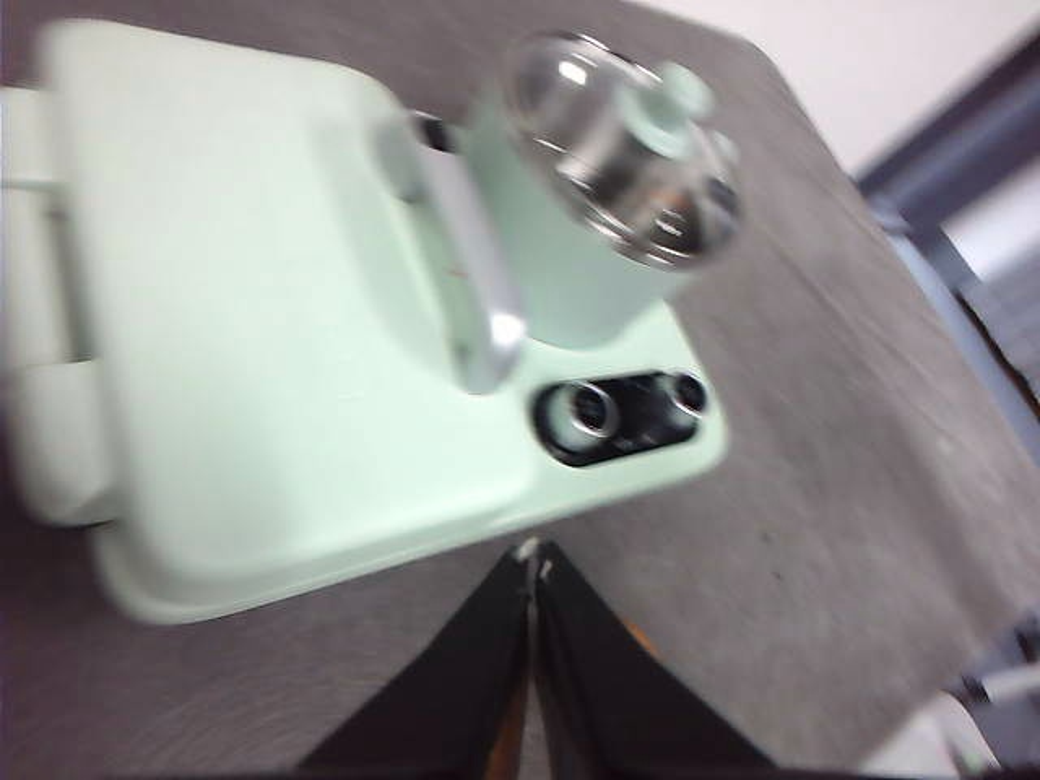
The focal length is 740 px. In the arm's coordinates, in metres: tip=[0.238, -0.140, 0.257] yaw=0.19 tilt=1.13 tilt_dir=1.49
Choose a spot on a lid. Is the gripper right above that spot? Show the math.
Lid: pixel (626, 147)
Spot straight below the gripper: below the picture
Error right in the picture ≈ 0.090 m
Error up in the picture ≈ 0.283 m
Picture right, in the arm's axes = (cos(yaw), sin(yaw)) = (cos(0.19), sin(0.19)) = (0.982, 0.189)
Picture up, in the arm's axes = (-sin(yaw), cos(yaw)) = (-0.189, 0.982)
Move = error right * picture right + error up * picture up = 0.090 * (0.982, 0.189) + 0.283 * (-0.189, 0.982) = (0.035, 0.295) m
Target = tip + move = (0.238, -0.140) + (0.035, 0.295) = (0.273, 0.155) m
Distance to move = sqrt(0.035^2 + 0.295^2) = 0.297 m
Lined up (within 0.02 m)? 0.297 >= 0.02, so no
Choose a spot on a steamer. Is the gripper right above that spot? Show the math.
Steamer: pixel (561, 260)
Spot straight below the gripper: below the picture
Error right in the picture ≈ 0.075 m
Error up in the picture ≈ 0.230 m
Picture right, in the arm's axes = (cos(yaw), sin(yaw)) = (cos(0.19), sin(0.19)) = (0.982, 0.189)
Picture up, in the arm's axes = (-sin(yaw), cos(yaw)) = (-0.189, 0.982)
Move = error right * picture right + error up * picture up = 0.075 * (0.982, 0.189) + 0.230 * (-0.189, 0.982) = (0.030, 0.240) m
Target = tip + move = (0.238, -0.140) + (0.030, 0.240) = (0.268, 0.100) m
Distance to move = sqrt(0.030^2 + 0.240^2) = 0.242 m
Lined up (within 0.02 m)? 0.242 >= 0.02, so no
